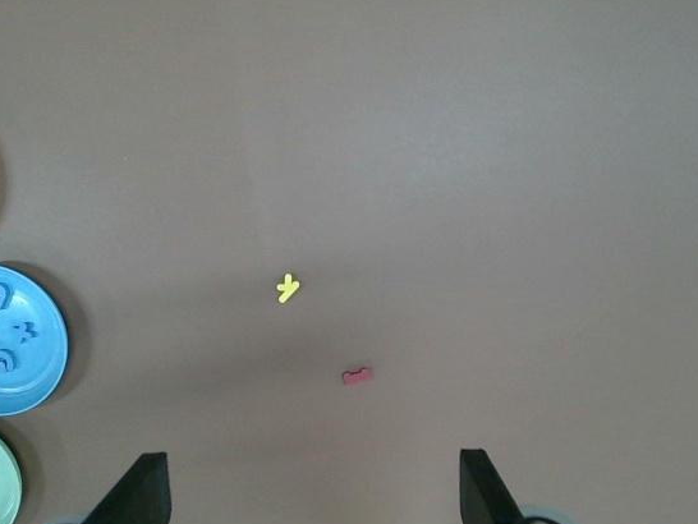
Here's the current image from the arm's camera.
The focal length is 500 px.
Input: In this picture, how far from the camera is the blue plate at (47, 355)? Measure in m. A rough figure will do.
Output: 0.63 m, roughly.
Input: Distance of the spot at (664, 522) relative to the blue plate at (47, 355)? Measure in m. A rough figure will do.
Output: Somewhere around 0.85 m.
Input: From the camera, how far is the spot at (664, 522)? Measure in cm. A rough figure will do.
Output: Around 65 cm.
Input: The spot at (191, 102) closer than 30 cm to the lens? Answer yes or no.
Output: No.
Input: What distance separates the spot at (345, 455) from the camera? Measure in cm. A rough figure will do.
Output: Roughly 65 cm.
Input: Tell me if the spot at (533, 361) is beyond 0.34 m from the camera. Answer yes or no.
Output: Yes.
